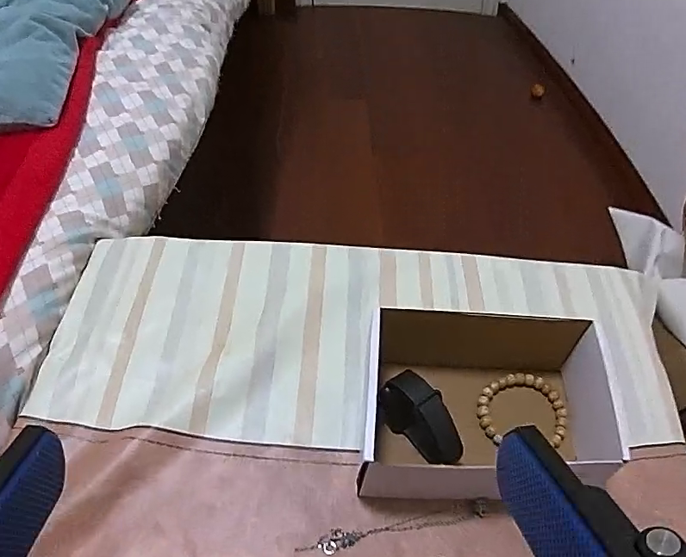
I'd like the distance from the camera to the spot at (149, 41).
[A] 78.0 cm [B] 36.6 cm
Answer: A
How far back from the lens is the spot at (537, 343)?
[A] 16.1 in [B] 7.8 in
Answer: A
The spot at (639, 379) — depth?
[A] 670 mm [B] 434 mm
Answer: B
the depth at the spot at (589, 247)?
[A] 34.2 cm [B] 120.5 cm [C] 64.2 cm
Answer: B
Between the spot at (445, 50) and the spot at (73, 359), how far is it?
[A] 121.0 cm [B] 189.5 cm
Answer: B
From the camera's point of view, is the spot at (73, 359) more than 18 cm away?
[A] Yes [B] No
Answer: A
